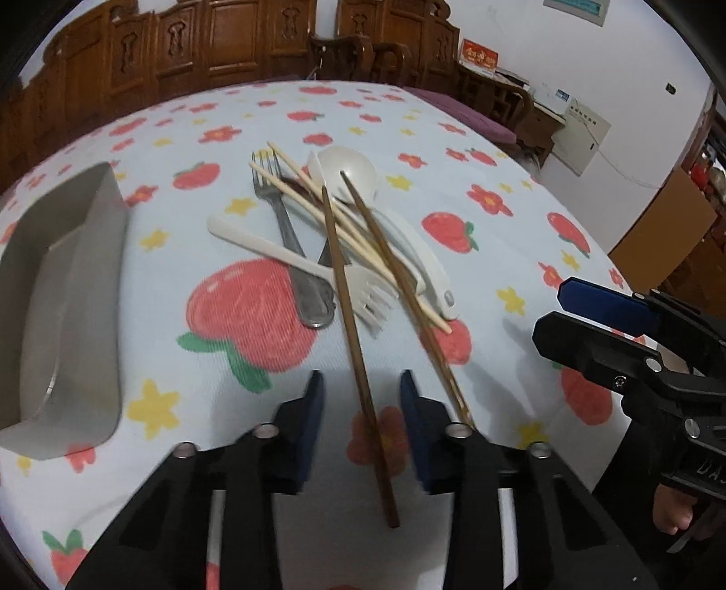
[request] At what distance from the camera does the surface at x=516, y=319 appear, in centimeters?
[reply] 18.1 centimeters or so.
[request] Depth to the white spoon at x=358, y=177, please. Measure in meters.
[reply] 0.210 meters, roughly.
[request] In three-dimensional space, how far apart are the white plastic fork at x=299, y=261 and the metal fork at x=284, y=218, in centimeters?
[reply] Roughly 4.8 centimeters.
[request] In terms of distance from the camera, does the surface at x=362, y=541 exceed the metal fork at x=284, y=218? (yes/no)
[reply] no
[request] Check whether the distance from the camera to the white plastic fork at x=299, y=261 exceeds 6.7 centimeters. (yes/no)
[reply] yes
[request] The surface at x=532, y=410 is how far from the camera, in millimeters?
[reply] The depth is 143 millimeters.
